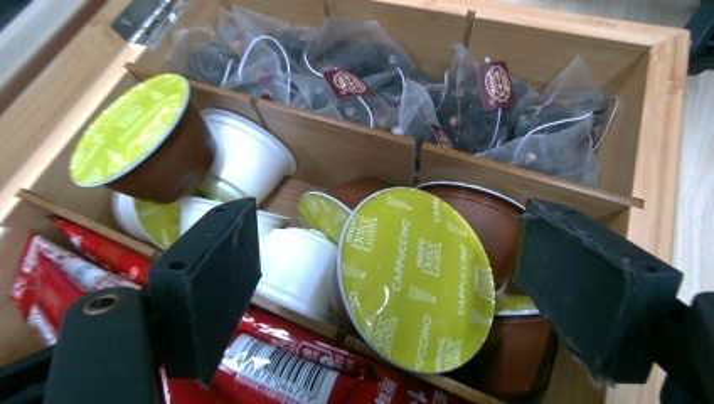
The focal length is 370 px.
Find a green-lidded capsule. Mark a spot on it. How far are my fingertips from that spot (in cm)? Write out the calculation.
Where the fingertips would meet: at (388, 226), depth: about 11.4 cm
Green-lidded capsule: at (415, 278), depth: about 9.1 cm
Forward = object depth - fingertip depth = 9.1 - 11.4 = -2.3 cm
Right of the fingertips: about 0.5 cm
Down from the fingertips: about 1.2 cm
Distance = sqrt(forward^2 + right^2 + down^2) = sqrt((-2.3)^2 + 0.5^2 + 1.2^2) = 2.6 cm
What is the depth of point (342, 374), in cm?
10.5
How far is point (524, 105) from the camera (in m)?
0.166
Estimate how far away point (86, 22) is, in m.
0.166
